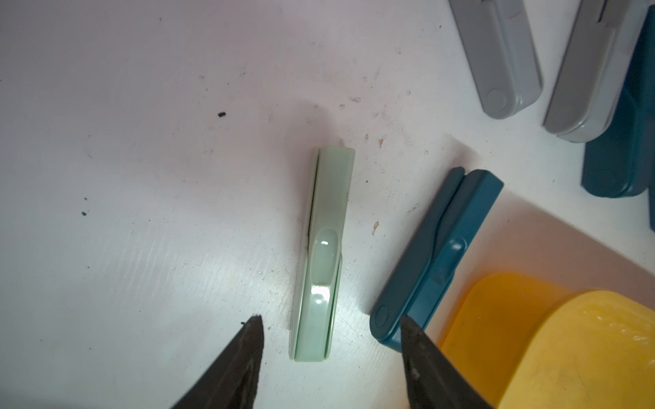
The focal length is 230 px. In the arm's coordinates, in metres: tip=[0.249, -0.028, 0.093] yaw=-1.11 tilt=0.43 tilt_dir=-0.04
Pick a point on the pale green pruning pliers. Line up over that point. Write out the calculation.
Pale green pruning pliers: pixel (324, 255)
Where the gripper would land: (309, 273)
Error right in the image ≈ 0.011 m
Error up in the image ≈ 0.011 m
Image right, in the arm's axes = (cos(yaw), sin(yaw)) = (cos(-1.11), sin(-1.11)) = (0.445, -0.896)
Image up, in the arm's axes = (-sin(yaw), cos(yaw)) = (0.896, 0.445)
Move = error right × image right + error up × image up = 0.011 × (0.445, -0.896) + 0.011 × (0.896, 0.445) = (0.015, -0.005) m
Target = tip + move = (0.249, -0.028) + (0.015, -0.005) = (0.264, -0.033) m
Distance to move = √(0.015² + (-0.005)²) = 0.016 m
Lined up already (within 0.02 m)? 0.016 < 0.02, so yes
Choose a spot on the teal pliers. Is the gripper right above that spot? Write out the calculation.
Teal pliers: pixel (436, 255)
Where the gripper would land: (309, 273)
Error right in the image ≈ 0.091 m
Error up in the image ≈ 0.007 m
Image right, in the arm's axes = (cos(yaw), sin(yaw)) = (cos(-1.11), sin(-1.11)) = (0.445, -0.896)
Image up, in the arm's axes = (-sin(yaw), cos(yaw)) = (0.896, 0.445)
Move = error right × image right + error up × image up = 0.091 × (0.445, -0.896) + 0.007 × (0.896, 0.445) = (0.047, -0.078) m
Target = tip + move = (0.249, -0.028) + (0.047, -0.078) = (0.296, -0.106) m
Distance to move = √(0.047² + (-0.078)²) = 0.091 m
Lined up (within 0.02 m)? 0.091 ≥ 0.02, so no
